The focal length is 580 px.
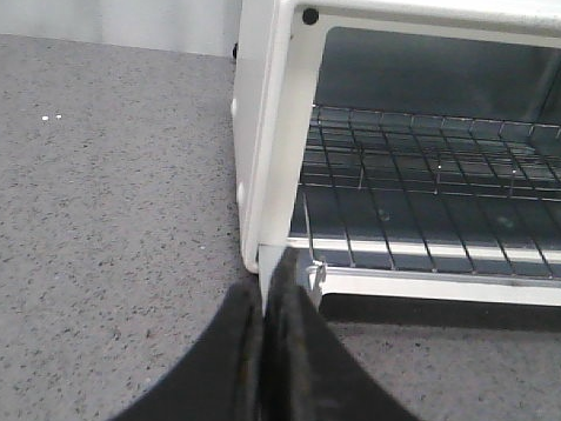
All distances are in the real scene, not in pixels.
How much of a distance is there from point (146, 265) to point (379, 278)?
0.514ft

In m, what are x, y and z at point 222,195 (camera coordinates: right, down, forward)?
(-0.047, -0.012, 0.469)

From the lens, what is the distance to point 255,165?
1.101ft

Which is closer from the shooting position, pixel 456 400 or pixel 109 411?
pixel 109 411

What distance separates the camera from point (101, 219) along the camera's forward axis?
0.425 metres

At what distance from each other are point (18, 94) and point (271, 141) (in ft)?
1.134

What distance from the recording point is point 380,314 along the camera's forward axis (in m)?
0.386

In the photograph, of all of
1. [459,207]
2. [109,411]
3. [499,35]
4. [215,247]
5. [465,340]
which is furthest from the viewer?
[459,207]

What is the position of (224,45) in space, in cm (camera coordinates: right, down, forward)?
(-6.8, -19.8, 68.6)

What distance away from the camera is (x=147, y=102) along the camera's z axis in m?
0.574

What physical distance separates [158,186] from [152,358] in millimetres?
170

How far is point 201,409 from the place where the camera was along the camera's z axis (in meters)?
0.071

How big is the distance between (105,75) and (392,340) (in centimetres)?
41.7

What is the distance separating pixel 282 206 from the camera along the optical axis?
1.143 feet

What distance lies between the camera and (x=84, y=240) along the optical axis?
405 millimetres

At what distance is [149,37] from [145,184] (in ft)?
0.908

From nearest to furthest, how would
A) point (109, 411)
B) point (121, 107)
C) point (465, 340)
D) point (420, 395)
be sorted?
point (109, 411), point (420, 395), point (465, 340), point (121, 107)

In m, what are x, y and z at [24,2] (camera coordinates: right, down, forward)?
(-0.284, -0.230, 0.634)

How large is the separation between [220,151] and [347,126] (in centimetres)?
11.7

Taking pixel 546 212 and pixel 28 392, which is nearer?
pixel 28 392

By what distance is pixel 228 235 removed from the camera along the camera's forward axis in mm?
430

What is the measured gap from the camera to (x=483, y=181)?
0.483 m

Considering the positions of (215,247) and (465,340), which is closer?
(465,340)
